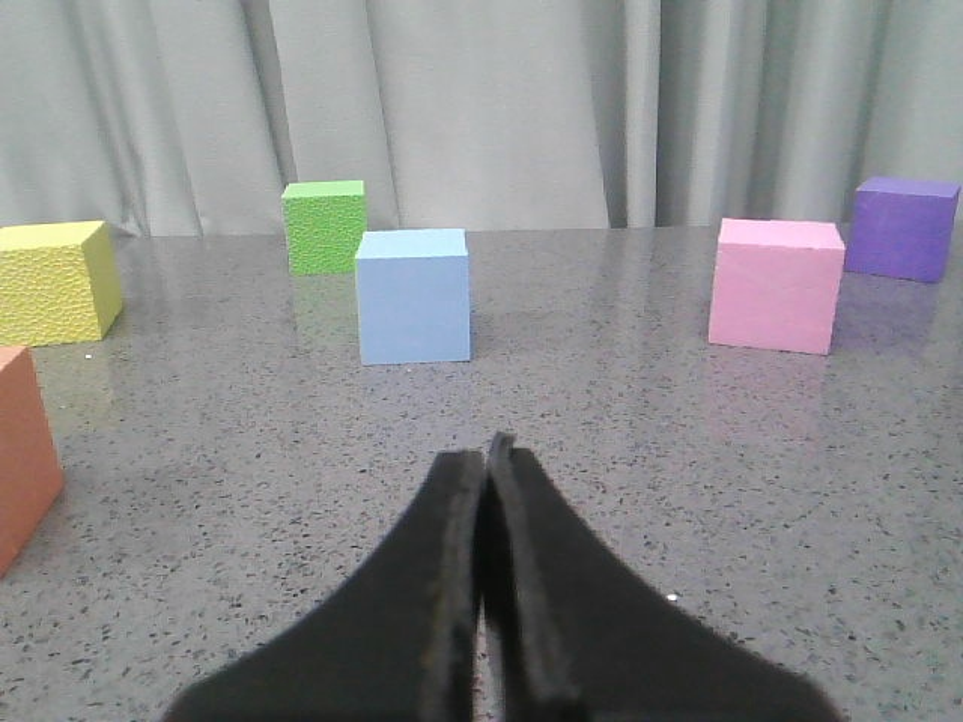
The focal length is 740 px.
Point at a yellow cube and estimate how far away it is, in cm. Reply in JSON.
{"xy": [57, 271], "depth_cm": 43.0}
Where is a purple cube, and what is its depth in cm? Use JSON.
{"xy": [900, 233], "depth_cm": 51.6}
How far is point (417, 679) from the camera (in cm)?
6.0
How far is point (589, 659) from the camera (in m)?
0.06
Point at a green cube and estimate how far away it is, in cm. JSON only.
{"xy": [325, 211], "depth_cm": 55.1}
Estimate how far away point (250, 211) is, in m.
0.69
